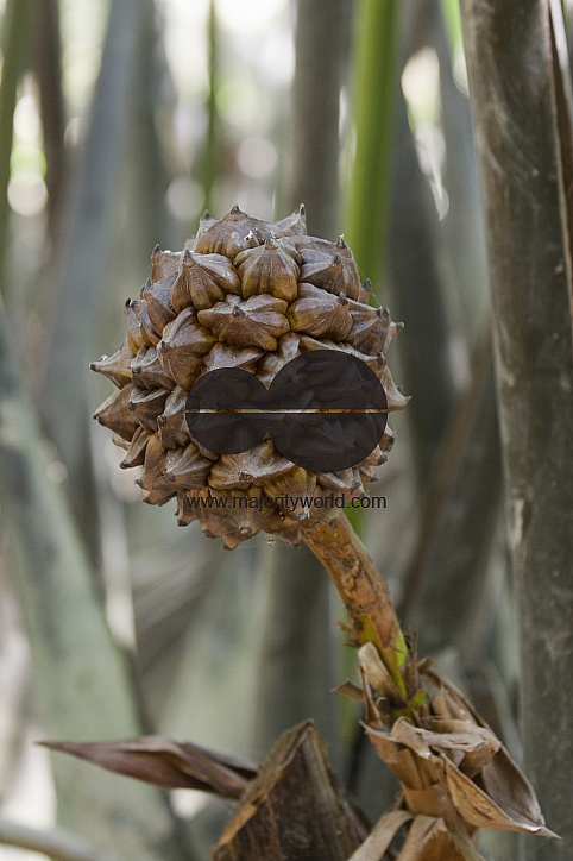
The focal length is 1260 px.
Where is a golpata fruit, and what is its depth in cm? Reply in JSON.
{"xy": [258, 337], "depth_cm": 98.6}
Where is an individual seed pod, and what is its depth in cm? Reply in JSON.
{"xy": [247, 321], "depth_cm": 98.0}
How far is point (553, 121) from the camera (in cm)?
122.8
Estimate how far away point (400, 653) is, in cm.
114.4
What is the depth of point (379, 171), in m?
1.671
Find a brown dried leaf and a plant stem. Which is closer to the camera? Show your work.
Brown dried leaf: pixel (165, 764), depth ~ 128.4 cm
Plant stem: pixel (360, 592), depth ~ 110.2 cm
Comparison: 110.2 < 128.4
Answer: plant stem
